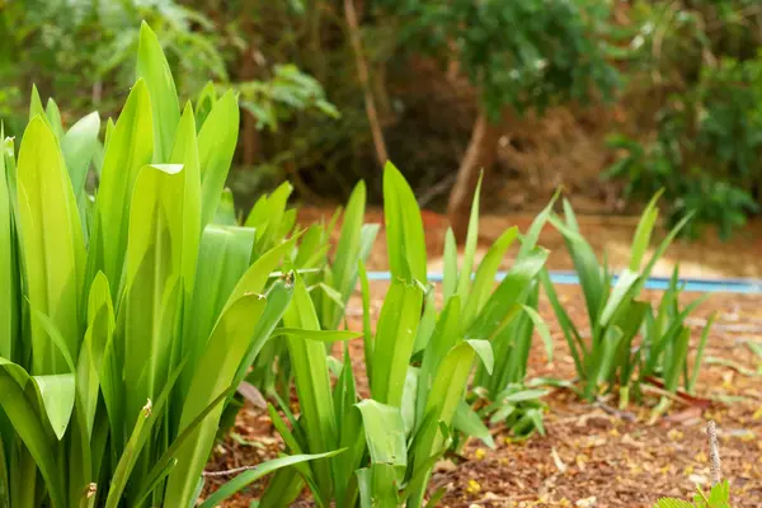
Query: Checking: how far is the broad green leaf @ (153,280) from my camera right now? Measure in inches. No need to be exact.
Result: approx. 62 inches
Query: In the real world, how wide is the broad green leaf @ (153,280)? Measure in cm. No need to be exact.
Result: approx. 7 centimeters
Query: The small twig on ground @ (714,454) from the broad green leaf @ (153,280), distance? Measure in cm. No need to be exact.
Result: approx. 71 centimeters
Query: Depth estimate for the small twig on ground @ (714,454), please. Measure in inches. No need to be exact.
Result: approx. 63 inches
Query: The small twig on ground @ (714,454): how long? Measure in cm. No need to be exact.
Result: approx. 8 centimeters
